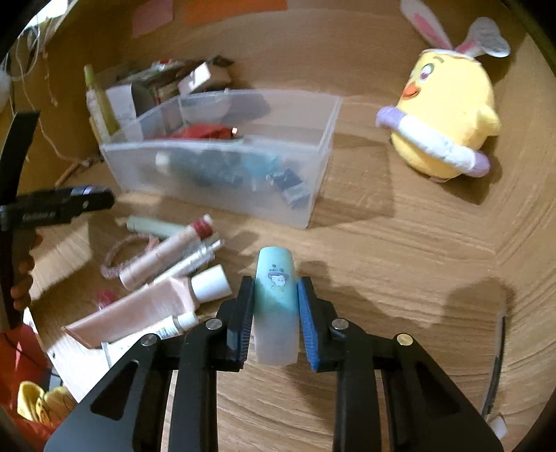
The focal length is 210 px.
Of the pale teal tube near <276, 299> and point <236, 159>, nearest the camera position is the pale teal tube near <276, 299>.
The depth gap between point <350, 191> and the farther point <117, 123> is 105 mm.
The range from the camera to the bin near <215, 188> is 182 mm.
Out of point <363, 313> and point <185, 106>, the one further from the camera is point <185, 106>.
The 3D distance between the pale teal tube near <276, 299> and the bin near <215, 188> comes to 116 mm.
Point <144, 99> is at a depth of 277 mm.
